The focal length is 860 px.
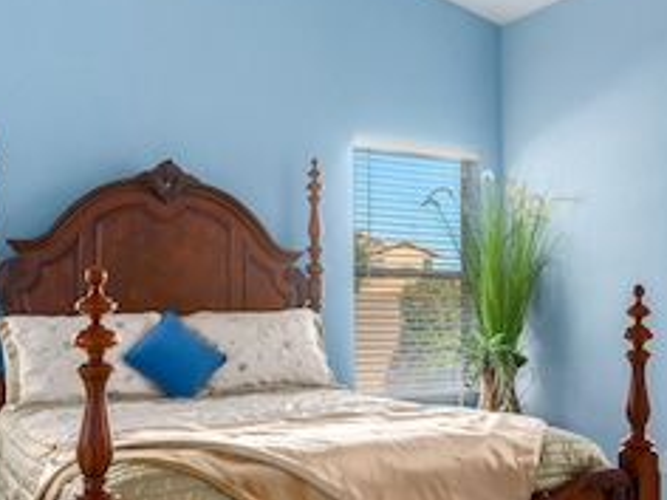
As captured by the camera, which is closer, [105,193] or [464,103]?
[105,193]

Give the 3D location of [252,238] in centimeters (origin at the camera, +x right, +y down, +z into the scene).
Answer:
(-41, -5, 450)

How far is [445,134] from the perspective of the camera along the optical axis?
5.30 m

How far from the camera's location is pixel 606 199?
15.5 ft

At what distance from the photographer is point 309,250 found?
15.3ft

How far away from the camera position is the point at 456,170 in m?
5.43

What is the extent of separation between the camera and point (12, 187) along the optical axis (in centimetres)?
408

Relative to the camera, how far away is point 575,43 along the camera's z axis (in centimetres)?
499

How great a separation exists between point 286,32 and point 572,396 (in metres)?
2.58

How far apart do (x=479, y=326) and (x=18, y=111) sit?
266cm

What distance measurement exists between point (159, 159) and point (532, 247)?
214 cm

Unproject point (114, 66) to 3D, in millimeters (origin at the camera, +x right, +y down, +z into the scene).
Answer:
(-1053, -873, 4359)

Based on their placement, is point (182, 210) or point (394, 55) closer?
point (182, 210)

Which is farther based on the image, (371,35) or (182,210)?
(371,35)

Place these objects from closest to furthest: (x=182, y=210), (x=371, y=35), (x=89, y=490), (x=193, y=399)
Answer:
1. (x=89, y=490)
2. (x=193, y=399)
3. (x=182, y=210)
4. (x=371, y=35)

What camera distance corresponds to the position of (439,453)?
2.29 m

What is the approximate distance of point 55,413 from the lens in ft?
10.6

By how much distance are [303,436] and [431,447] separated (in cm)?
35

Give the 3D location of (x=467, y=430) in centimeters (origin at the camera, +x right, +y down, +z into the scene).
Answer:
(40, 53, 248)

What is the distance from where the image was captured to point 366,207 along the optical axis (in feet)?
16.5

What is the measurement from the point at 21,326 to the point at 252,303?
118 centimetres

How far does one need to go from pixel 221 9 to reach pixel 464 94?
1600 millimetres

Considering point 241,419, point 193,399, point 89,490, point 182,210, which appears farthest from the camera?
point 182,210
